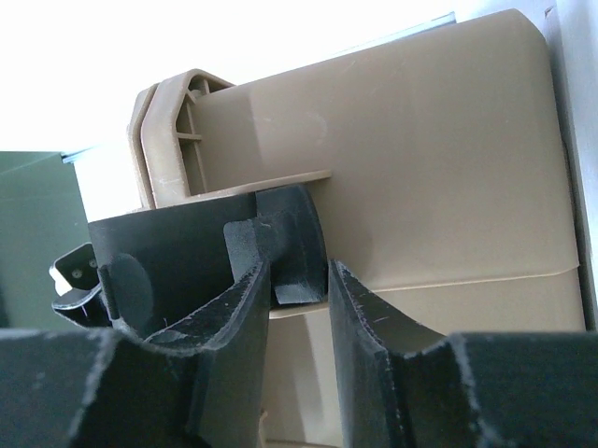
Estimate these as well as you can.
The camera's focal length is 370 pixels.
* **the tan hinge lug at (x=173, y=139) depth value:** 163 mm
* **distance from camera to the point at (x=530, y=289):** 144 mm
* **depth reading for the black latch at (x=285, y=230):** 146 mm
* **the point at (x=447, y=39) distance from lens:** 145 mm
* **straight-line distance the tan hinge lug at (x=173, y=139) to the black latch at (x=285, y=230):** 67 mm
